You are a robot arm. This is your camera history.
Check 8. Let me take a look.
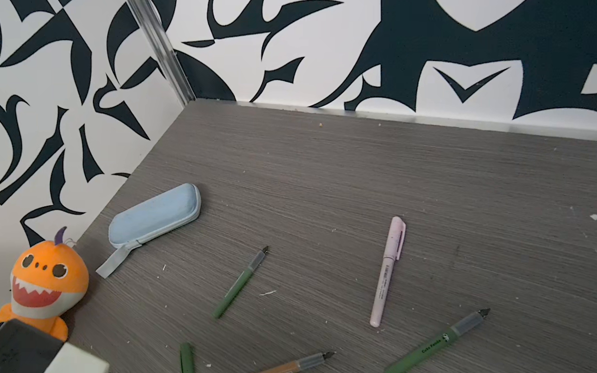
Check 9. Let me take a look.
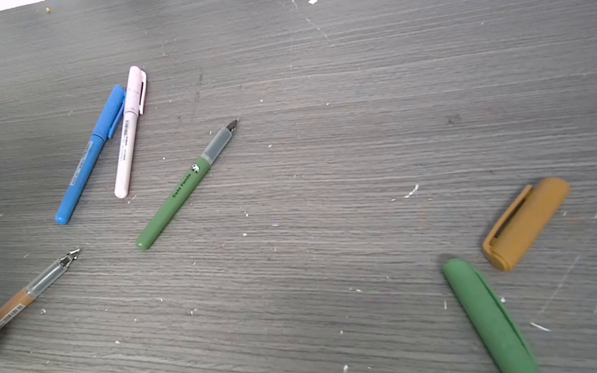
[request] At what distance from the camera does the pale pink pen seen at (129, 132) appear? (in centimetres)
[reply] 27.1 cm
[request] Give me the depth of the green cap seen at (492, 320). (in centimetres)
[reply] 18.1 cm
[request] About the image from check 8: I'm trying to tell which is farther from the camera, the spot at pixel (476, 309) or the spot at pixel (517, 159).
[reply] The spot at pixel (517, 159)
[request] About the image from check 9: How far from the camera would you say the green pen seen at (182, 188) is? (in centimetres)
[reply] 23.5 cm
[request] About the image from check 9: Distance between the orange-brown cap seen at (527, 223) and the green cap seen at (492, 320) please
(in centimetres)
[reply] 5.6 cm
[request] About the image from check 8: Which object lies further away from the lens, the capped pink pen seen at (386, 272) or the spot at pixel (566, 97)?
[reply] The spot at pixel (566, 97)
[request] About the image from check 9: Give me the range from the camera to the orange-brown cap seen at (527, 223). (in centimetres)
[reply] 20.8 cm
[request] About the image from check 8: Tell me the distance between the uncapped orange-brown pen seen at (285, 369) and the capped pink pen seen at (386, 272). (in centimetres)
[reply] 16.1 cm
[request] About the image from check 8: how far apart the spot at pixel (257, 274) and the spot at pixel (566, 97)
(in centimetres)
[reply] 43.7 cm
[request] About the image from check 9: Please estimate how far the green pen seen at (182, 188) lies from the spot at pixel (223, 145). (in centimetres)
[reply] 4.8 cm
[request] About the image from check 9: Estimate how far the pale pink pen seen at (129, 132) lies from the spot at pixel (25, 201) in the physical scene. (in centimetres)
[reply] 11.5 cm
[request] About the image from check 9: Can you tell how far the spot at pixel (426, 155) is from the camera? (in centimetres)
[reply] 24.5 cm
